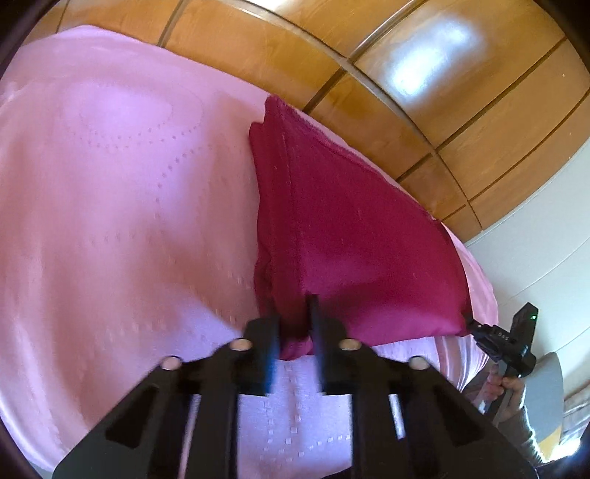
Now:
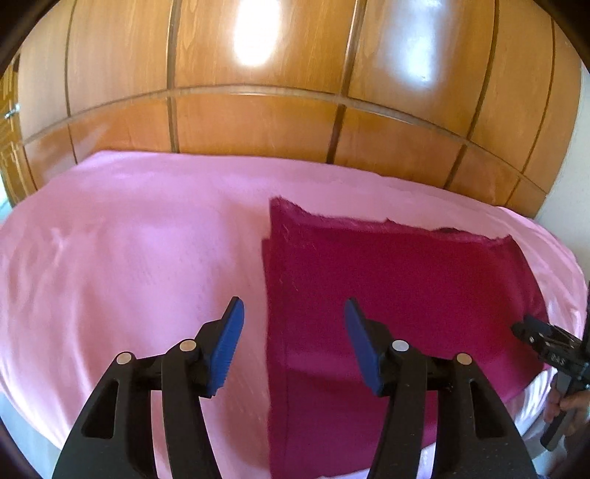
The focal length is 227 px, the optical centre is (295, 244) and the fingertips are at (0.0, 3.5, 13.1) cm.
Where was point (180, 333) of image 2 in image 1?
[128, 214]
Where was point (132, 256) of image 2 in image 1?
[89, 114]
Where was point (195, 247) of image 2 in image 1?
[170, 123]
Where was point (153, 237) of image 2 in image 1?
[122, 102]
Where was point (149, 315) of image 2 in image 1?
[90, 183]
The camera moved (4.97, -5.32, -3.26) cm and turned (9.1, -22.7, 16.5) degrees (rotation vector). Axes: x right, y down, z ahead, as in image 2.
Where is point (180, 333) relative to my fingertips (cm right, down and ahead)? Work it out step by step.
In image 1: (128, 214)
Lens distortion: large, but it has little effect on this depth
Without the rotation = (128, 214) rotated by (-9.1, 22.7, -16.5) degrees = (242, 281)
Disparity in x = 242 - 180 = 62 px
Pixels from centre = 242 - 295 = -53 px
Depth = (focal length * move right - pixels from centre * move ahead) / disparity = (227 * 4.97 - (-53) * (-3.26)) / 62 = (1128.19 - 172.78) / 62 = 955.41 / 62 = 15.4 cm
Right of the camera: about -9.3 cm
Down from the camera: about 7.1 cm
Offset = (right, down, depth) - fingertips = (-9.3, 7.1, 15.4) - (0.0, 3.5, 13.1) = (-9.3, 3.6, 2.3) cm
Would the fingertips close on that exact spot? no
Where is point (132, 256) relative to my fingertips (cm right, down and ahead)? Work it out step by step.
In image 1: (89, 114)
Lens distortion: too large to triangulate
Depth by eye: about 20.6 cm
Right of the camera: about -18.4 cm
Down from the camera: about 1.4 cm
Offset = (right, down, depth) - fingertips = (-18.4, 1.4, 20.6) - (0.0, 3.5, 13.1) = (-18.4, -2.1, 7.5) cm
Would the fingertips close on that exact spot? no
